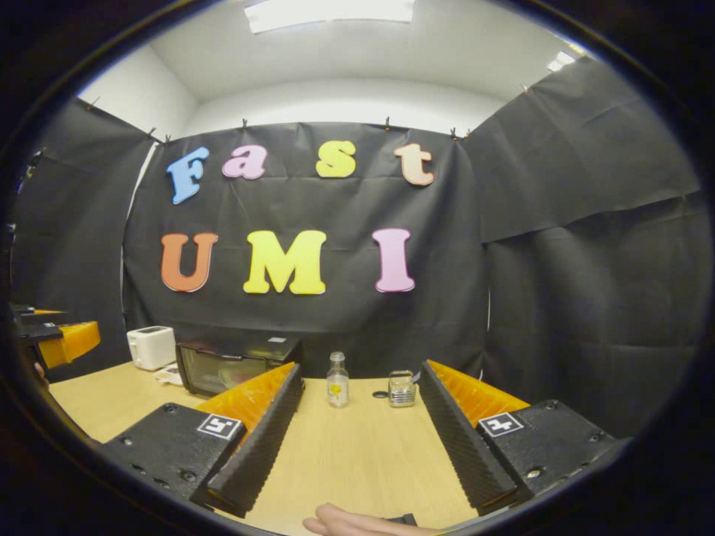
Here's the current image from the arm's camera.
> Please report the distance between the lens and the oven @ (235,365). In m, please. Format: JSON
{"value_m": 0.520}
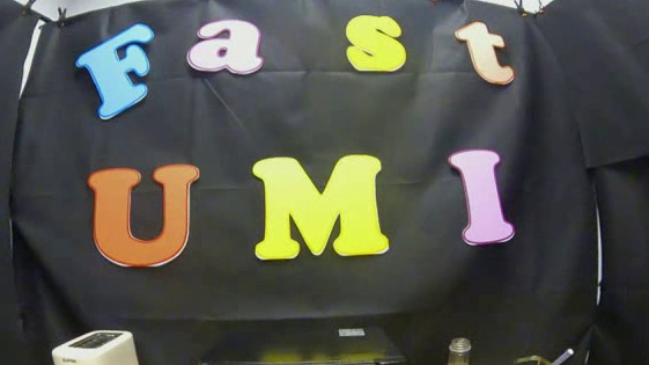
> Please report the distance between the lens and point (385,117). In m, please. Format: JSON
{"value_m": 1.007}
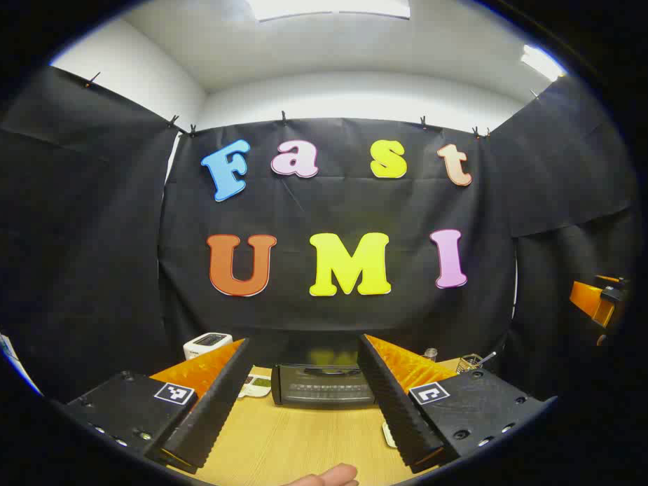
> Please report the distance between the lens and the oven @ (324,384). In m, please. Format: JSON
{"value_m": 0.470}
